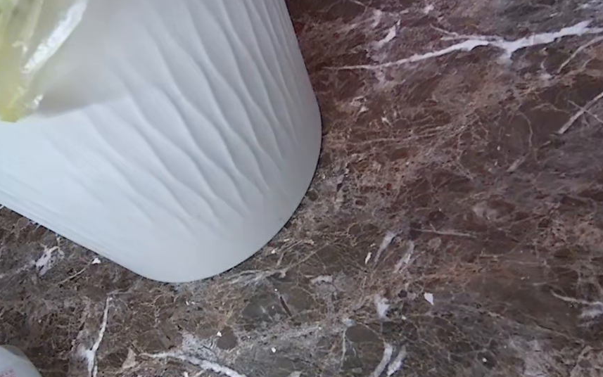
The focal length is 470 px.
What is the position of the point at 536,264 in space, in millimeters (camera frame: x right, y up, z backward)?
(143, -45, -292)

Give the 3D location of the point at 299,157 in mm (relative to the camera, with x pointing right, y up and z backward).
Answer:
(-2, 18, -348)

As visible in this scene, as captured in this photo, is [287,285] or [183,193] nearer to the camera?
[183,193]

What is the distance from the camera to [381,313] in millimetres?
308

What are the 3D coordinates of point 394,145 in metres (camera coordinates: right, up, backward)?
(0.069, 0.028, -0.368)

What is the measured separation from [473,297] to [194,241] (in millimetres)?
184

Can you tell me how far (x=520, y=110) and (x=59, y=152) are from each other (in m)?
0.297

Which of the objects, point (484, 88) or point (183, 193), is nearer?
point (183, 193)

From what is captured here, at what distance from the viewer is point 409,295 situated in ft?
1.009

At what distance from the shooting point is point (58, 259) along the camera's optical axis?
1.412ft

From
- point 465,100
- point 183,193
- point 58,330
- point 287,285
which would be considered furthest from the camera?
point 58,330

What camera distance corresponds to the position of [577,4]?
37.4 centimetres

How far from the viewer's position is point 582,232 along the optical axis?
0.293 metres

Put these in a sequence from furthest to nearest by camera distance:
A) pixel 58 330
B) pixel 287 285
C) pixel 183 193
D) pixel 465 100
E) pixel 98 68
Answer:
pixel 58 330 → pixel 465 100 → pixel 287 285 → pixel 183 193 → pixel 98 68

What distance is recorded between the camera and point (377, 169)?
1.189 feet

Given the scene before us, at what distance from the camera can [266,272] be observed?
351mm

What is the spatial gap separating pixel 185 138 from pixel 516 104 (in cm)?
23.6

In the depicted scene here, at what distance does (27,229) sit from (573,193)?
18.71 inches

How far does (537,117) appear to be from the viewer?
340 millimetres

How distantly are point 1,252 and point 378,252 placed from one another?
0.379m

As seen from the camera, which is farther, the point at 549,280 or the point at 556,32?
the point at 556,32

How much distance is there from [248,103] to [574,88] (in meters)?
0.226

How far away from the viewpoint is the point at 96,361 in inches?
14.23
